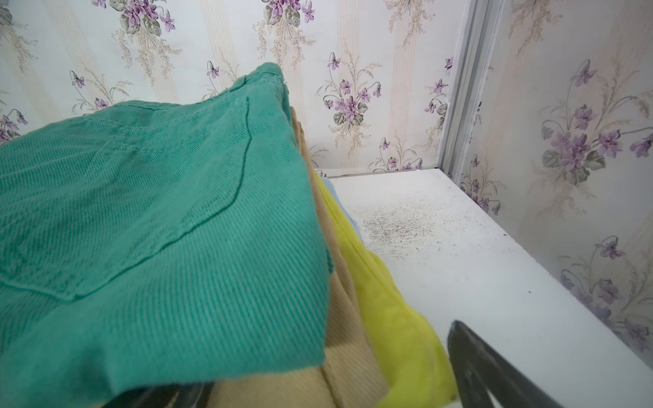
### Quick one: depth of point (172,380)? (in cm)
Approximately 6 centimetres

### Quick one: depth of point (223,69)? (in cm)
Approximately 42 centimetres

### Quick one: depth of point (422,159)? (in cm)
Approximately 52 centimetres

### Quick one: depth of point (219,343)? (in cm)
Approximately 6 centimetres

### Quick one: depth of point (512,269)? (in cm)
Approximately 27 centimetres

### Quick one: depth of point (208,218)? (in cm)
Approximately 9 centimetres

